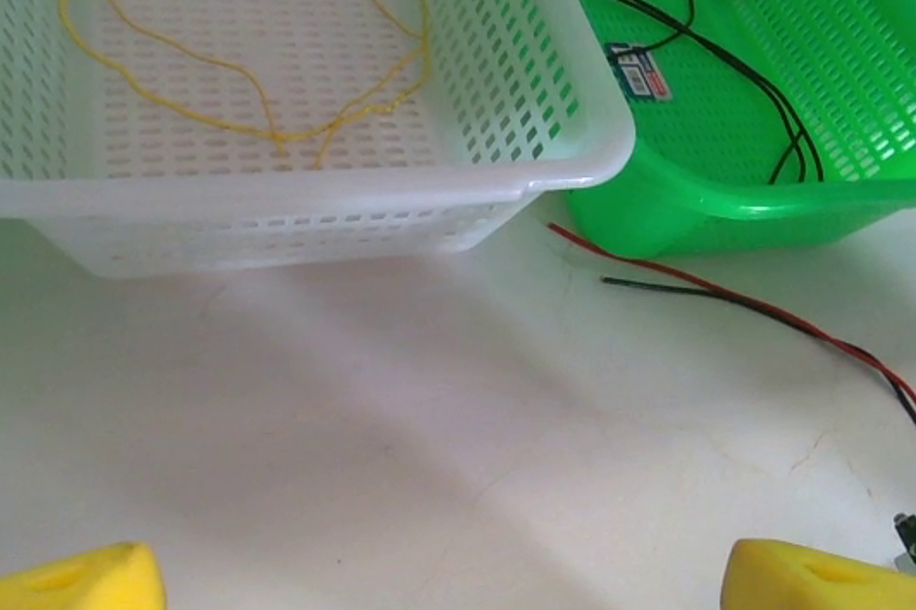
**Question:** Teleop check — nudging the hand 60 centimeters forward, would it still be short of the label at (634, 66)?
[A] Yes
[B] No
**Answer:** [B] No

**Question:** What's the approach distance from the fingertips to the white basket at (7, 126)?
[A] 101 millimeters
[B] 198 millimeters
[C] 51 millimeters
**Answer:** [B] 198 millimeters

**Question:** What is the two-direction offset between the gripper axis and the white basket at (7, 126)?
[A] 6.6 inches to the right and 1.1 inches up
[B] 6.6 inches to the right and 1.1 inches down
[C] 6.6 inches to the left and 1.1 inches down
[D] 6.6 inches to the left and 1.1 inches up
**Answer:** [D] 6.6 inches to the left and 1.1 inches up

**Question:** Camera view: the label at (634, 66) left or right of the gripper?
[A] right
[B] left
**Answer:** [A] right

